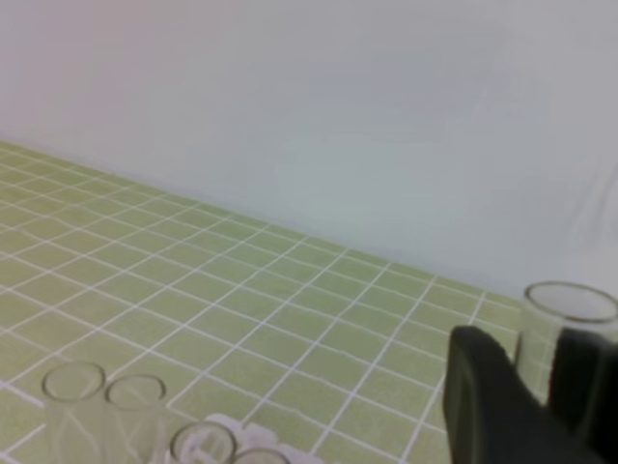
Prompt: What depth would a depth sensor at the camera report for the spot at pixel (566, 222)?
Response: 21 inches.

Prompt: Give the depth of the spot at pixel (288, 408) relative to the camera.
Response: 15 inches.

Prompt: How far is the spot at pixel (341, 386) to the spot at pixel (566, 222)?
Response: 11 inches.

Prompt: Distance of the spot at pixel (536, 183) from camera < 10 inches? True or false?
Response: False.

